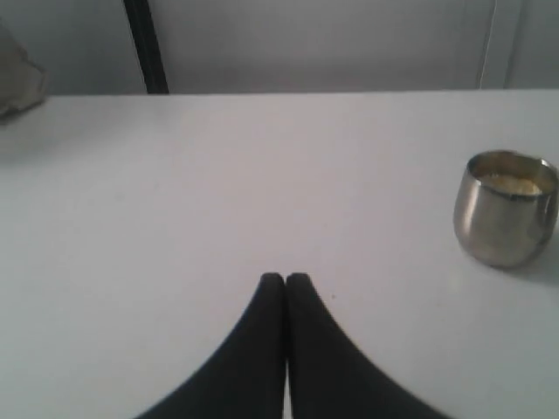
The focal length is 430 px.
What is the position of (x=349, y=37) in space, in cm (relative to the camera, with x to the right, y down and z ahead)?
(16.4, -35.1, 98.9)

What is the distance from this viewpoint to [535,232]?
0.32 m

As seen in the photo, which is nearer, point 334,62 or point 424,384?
point 424,384

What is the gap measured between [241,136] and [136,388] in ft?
1.27

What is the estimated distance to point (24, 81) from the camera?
0.75 m

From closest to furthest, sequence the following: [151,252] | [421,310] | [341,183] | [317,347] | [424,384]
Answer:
[317,347] → [424,384] → [421,310] → [151,252] → [341,183]

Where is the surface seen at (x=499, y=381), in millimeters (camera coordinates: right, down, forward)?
(137, 119, 270)

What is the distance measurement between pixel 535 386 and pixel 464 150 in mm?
315

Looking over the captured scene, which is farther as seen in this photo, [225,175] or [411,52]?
[411,52]

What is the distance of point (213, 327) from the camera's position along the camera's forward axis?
12.53 inches

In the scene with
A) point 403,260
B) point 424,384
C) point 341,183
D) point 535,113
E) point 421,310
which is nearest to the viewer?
point 424,384

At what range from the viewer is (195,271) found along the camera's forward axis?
1.220 feet

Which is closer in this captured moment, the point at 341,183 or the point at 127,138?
the point at 341,183

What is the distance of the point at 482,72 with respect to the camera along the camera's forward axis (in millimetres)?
1020

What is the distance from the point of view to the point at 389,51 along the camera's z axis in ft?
3.30

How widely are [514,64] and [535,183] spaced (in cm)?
80.1

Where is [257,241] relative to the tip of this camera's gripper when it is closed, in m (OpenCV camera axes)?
(-0.021, 0.016, 0.282)

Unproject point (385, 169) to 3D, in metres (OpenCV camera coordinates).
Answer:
(0.125, -0.024, 0.498)

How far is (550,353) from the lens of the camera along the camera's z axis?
28.5cm

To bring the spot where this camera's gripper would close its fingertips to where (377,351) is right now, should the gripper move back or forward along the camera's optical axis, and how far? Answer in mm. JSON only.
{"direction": "forward", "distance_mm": 173}

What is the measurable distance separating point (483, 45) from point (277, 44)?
47.2cm

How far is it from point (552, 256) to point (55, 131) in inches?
25.95

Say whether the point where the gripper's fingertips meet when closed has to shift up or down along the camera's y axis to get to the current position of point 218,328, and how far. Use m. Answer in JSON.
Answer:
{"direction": "down", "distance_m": 0.070}

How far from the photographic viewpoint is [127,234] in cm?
42.2

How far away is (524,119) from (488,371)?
0.42 meters

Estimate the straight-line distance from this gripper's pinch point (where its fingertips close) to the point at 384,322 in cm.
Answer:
21.8

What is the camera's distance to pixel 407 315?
1.041ft
